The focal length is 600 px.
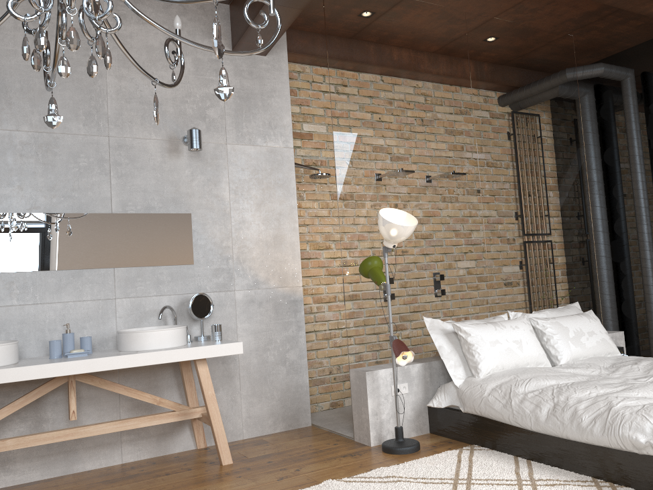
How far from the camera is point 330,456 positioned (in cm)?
384

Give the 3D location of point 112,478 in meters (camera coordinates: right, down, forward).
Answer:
(-1.32, 1.44, 3.69)

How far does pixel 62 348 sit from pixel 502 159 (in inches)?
148

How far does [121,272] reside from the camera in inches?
162

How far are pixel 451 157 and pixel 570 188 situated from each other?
4.76 feet

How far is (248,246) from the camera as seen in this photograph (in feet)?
15.1

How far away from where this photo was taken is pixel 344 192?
432cm

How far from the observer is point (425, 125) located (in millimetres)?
4765

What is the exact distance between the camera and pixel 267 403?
14.9 feet

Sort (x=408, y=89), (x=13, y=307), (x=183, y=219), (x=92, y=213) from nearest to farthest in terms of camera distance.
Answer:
(x=13, y=307), (x=92, y=213), (x=183, y=219), (x=408, y=89)

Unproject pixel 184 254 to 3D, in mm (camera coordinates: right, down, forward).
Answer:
(-1031, 71, 4332)

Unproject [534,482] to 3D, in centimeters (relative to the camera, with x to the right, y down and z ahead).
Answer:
(108, 123, 309)

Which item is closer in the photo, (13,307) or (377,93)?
(13,307)

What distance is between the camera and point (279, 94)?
4.85m

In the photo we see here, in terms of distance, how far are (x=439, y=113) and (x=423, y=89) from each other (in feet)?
0.78

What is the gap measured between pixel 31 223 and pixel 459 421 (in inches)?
121

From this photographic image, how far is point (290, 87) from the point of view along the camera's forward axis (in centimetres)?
540

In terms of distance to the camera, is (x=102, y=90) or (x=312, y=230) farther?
(x=312, y=230)

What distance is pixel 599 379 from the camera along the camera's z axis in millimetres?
3643

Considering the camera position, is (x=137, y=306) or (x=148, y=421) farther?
(x=137, y=306)

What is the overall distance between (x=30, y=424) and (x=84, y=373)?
0.50m

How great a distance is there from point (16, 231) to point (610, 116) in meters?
5.87

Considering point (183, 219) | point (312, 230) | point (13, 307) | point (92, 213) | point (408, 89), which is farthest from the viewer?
point (312, 230)
